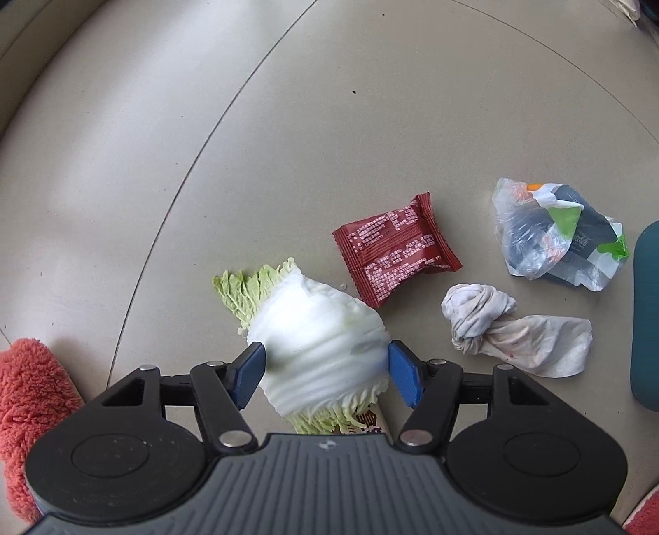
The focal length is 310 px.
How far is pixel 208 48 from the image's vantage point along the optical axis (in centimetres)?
29.8

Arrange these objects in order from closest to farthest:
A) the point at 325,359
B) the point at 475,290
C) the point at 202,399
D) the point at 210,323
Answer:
the point at 202,399, the point at 325,359, the point at 475,290, the point at 210,323

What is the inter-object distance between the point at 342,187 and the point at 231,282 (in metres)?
0.126

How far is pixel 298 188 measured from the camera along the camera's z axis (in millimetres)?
265

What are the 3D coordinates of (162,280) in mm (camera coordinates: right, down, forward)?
(-153, 6, 256)

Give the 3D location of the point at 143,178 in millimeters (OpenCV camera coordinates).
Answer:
(-195, -102, 272)

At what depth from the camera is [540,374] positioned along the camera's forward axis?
0.225 metres

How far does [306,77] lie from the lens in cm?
28.3

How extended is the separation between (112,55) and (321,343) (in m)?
0.550

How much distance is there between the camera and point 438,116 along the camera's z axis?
27.3 cm

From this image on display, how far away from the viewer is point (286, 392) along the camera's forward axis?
0.142 meters

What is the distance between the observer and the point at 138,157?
0.906 feet

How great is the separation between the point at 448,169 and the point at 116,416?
11.79 inches

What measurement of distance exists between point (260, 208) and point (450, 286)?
179mm

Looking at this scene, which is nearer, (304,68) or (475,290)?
(475,290)

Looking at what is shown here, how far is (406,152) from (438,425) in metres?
0.259

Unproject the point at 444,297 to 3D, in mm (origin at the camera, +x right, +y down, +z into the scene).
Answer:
(91, 18, 226)

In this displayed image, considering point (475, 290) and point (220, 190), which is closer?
point (475, 290)

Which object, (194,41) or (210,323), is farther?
(194,41)

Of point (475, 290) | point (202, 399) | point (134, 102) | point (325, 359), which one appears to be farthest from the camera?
point (134, 102)

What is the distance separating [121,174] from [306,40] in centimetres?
27.0

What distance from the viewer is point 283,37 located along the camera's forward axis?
11.64 inches

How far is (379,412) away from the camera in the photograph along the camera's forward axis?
20.9cm
